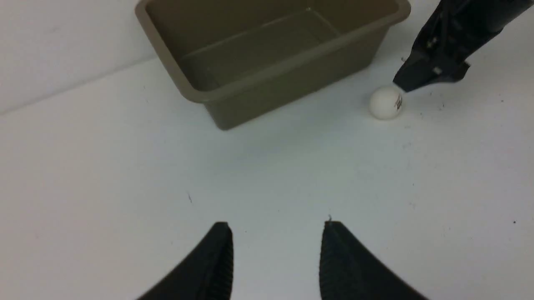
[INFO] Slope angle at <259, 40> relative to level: 1°
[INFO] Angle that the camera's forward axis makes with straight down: 38°
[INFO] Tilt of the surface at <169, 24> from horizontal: 89°
